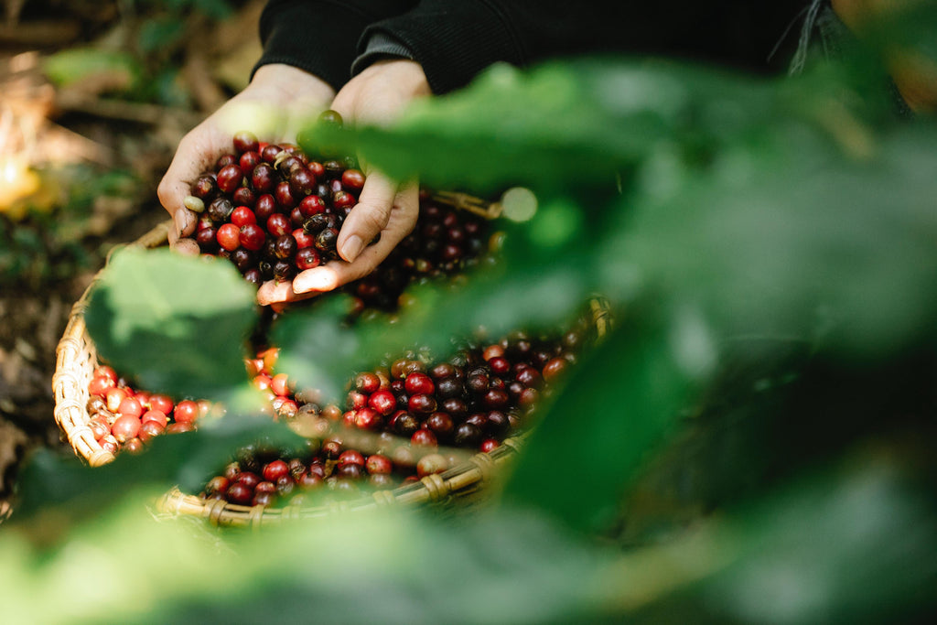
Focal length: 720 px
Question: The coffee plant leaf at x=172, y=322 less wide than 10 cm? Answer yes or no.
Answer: Yes.

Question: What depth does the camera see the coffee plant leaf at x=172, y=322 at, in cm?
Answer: 32.4

